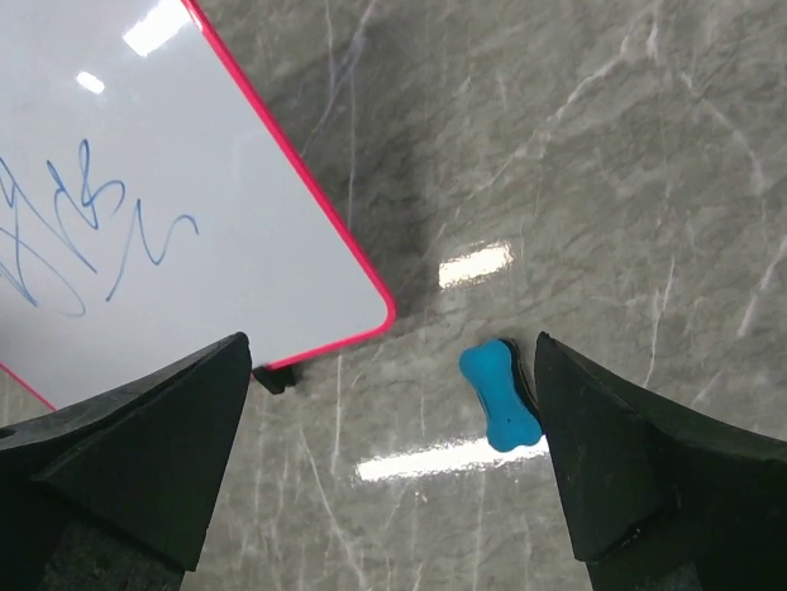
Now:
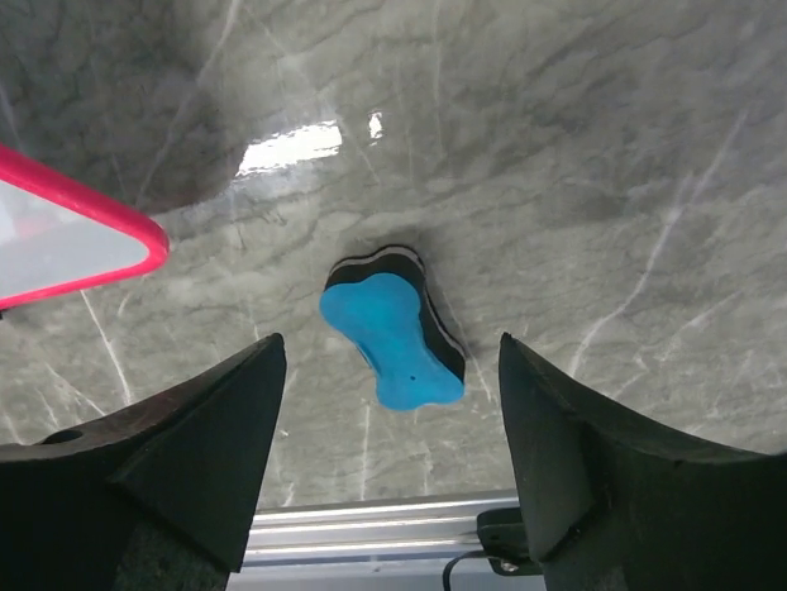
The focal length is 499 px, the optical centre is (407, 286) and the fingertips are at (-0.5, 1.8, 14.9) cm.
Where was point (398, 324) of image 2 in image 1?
[500, 375]
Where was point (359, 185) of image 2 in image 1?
[487, 304]
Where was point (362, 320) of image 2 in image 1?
[480, 372]
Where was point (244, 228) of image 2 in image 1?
[429, 329]
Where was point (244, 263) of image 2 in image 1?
[425, 351]
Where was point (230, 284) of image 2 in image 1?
[415, 365]
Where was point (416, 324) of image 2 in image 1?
[510, 374]
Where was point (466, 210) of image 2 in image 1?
[540, 317]
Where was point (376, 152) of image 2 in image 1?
[495, 286]
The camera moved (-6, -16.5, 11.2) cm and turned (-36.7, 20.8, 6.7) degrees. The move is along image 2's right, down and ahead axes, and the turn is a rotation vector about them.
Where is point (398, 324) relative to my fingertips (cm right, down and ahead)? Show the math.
Match in image 1: (500, 375)
Lens distortion: small
With the camera's turn undone = (500, 375) rotated by (36.7, -20.8, -6.7) degrees = (300, 32)
Disparity in y = 32 − 324 = -292 px
Pixels from centre = 32 − 286 = -254 px
Depth = (focal length × move down − pixels from centre × move ahead) ÷ disparity = (499 × (-16.5) − (-254) × 11.2) ÷ (-292) = (-8233.5 − (-2844.8)) ÷ (-292) = -5388.7 ÷ (-292) = 18.5 cm
Right of the camera = (x − centre x) × depth ÷ focal length = (398 − 407) × 18.5 ÷ 499 = -0.3 cm
Down from the camera = (y − centre y) × depth ÷ focal length = (324 − 286) × 18.5 ÷ 499 = 1.4 cm
Offset = (right, down, depth) − fingertips = (-0.3, 1.4, 18.5) − (-0.5, 1.8, 14.9) = (0.2, -0.4, 3.6) cm
Would closing now pinch that exact spot? no
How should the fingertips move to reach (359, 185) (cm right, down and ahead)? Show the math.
Match in image 1: (487, 304)
Lens distortion: small
With the camera's turn undone = (487, 304) rotated by (36.7, -20.8, -6.7) degrees = (273, -64)
Disparity in y = -64 − 185 = -249 px
Pixels from centre = -64 − 286 = -350 px
Depth = (focal length × move down − pixels from centre × move ahead) ÷ disparity = (499 × (-16.5) − (-350) × 11.2) ÷ (-249) = (-8233.5 − (-3920)) ÷ (-249) = -4313.5 ÷ (-249) = 17.3 cm
Right of the camera = (x − centre x) × depth ÷ focal length = (359 − 407) × 17.3 ÷ 499 = -1.7 cm
Down from the camera = (y − centre y) × depth ÷ focal length = (185 − 286) × 17.3 ÷ 499 = -3.5 cm
Offset = (right, down, depth) − fingertips = (-1.7, -3.5, 17.3) − (-0.5, 1.8, 14.9) = (-1.2, -5.3, 2.4) cm
Would closing now pinch that exact spot? no
